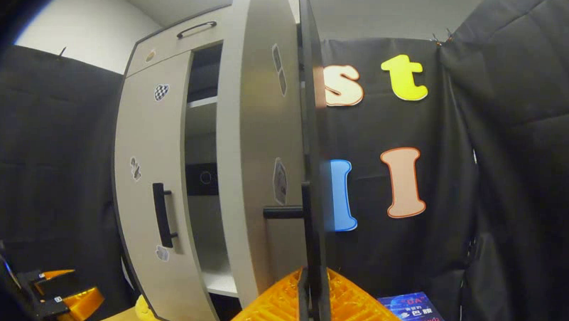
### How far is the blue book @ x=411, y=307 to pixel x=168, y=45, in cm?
110.2cm

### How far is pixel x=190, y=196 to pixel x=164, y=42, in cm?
53.4cm

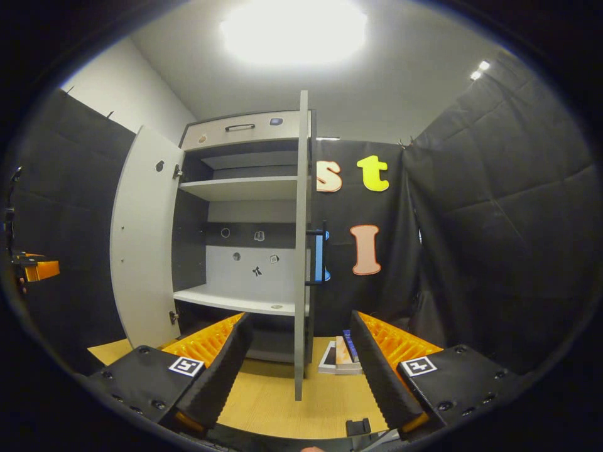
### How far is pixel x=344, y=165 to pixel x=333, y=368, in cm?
123.2cm

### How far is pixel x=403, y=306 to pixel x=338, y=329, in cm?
41.1cm

